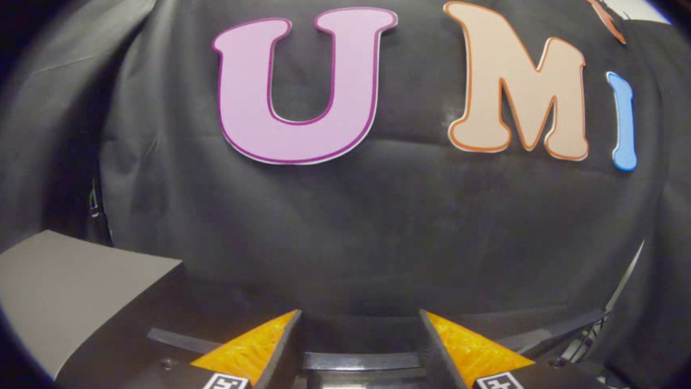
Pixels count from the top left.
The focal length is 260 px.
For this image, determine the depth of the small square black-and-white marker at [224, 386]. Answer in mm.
54

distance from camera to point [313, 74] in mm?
342

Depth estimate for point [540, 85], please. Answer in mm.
304

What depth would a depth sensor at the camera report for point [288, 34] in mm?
329

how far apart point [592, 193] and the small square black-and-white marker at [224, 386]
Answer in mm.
599

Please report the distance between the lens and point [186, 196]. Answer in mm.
389

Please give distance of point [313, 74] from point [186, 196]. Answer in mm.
300

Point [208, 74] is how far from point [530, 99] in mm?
513

